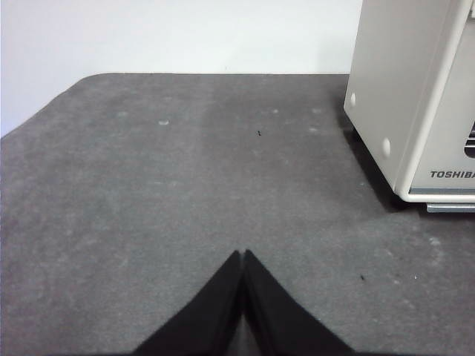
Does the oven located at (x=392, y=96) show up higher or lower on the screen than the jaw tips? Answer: higher
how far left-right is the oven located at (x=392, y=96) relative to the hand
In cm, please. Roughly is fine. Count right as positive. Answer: +14
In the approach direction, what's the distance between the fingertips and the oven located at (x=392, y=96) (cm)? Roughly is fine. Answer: 21
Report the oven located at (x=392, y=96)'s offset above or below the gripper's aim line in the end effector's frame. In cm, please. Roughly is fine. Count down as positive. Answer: -3
